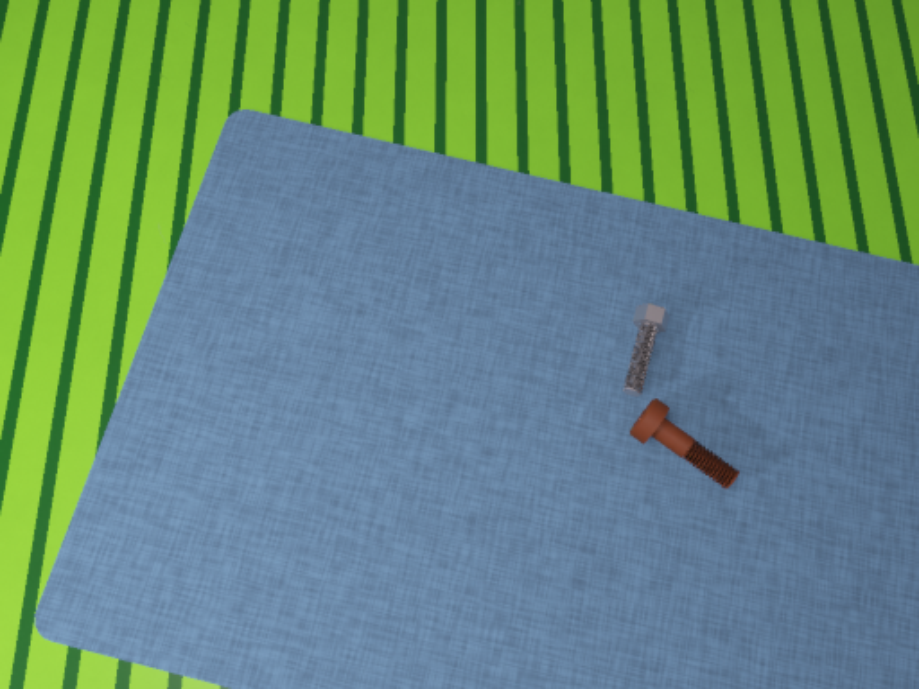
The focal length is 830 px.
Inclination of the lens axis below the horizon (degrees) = 72
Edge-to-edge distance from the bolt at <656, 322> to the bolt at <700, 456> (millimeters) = 6
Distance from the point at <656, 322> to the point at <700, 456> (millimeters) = 72
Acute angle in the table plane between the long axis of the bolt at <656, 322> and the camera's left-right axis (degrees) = 72
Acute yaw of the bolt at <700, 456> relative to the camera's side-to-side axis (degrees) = 37
